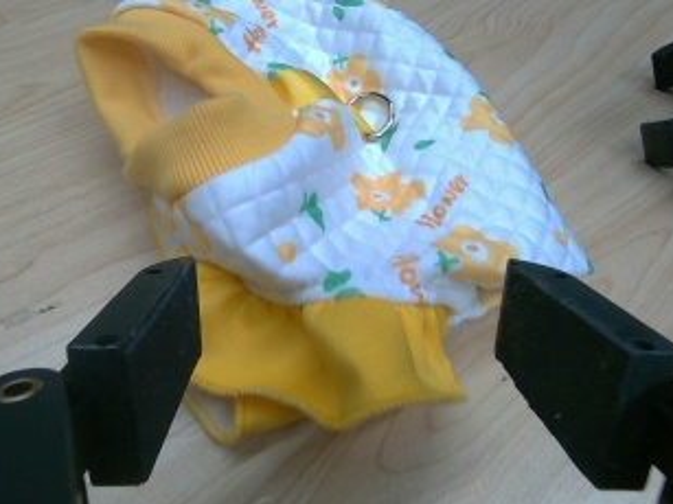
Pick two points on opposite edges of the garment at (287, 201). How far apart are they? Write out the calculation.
Physical span: about 14.1 cm
Opposite edges: (159, 242), (508, 132)
Span in the image = sqrt((508 - 159)^2 + (242 - 132)^2) = 366 px
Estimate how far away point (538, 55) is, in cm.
28.0
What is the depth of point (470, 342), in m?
0.174
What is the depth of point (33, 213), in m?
0.183
